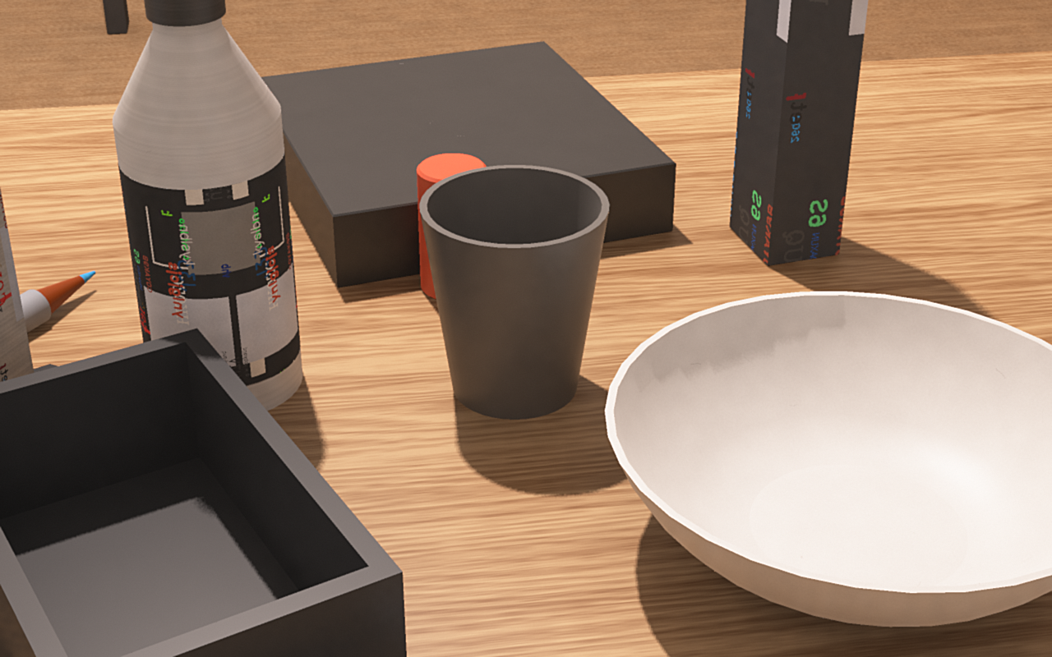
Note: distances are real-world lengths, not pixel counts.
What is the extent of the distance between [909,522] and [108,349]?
0.355m

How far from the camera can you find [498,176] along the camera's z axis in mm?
668

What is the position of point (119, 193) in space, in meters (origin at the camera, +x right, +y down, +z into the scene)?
(-0.217, -0.072, 0.846)

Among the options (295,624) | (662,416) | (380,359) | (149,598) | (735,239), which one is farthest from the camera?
(735,239)

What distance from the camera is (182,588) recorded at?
0.559m

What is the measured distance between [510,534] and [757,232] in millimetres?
255

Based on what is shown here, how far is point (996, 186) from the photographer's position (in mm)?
855

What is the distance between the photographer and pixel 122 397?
0.598 metres

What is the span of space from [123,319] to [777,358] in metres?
0.301

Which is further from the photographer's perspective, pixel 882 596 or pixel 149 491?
pixel 149 491

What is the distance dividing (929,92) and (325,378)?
1.543 feet

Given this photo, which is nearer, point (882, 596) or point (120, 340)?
point (882, 596)

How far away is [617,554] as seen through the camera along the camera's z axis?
22.87 inches

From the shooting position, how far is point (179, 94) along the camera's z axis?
594 mm

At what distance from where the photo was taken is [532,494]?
24.12 inches

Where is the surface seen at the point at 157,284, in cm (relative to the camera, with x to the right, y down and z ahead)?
(-14.7, -1.7, 63.0)

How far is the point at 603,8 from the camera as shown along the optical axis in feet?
12.549
